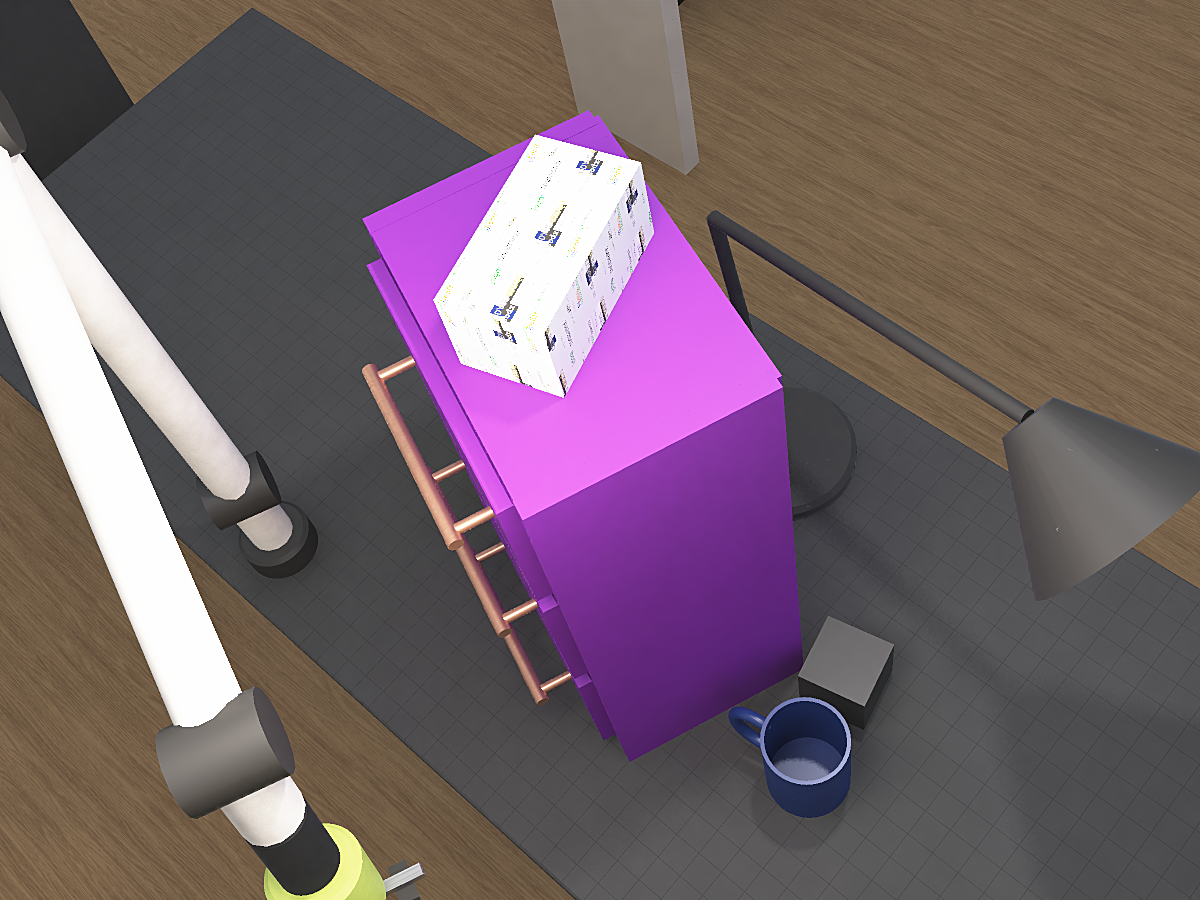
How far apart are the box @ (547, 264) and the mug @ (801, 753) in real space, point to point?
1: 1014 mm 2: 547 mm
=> 2
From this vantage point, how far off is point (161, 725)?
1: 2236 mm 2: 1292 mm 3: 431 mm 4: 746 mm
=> 1
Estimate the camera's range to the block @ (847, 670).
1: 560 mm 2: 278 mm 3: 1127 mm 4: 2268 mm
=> 3
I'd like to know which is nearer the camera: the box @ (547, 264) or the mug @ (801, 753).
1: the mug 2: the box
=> 2
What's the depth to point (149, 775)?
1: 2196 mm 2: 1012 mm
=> 1
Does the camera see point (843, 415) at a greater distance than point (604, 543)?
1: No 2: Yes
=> 2
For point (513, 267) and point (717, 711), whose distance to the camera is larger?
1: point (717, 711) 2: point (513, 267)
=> 1
